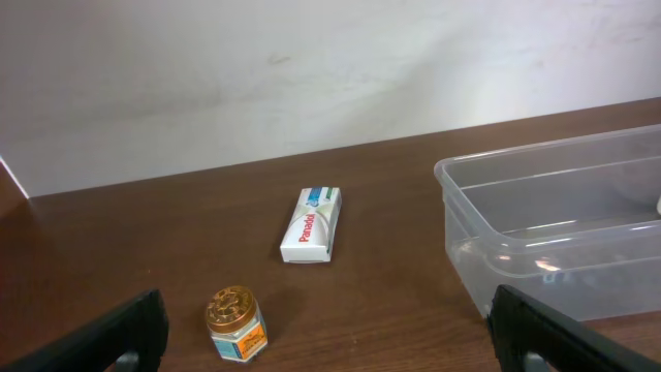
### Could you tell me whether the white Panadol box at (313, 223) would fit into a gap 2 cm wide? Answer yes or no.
No.

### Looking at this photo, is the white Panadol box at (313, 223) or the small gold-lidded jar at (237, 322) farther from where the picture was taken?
The white Panadol box.

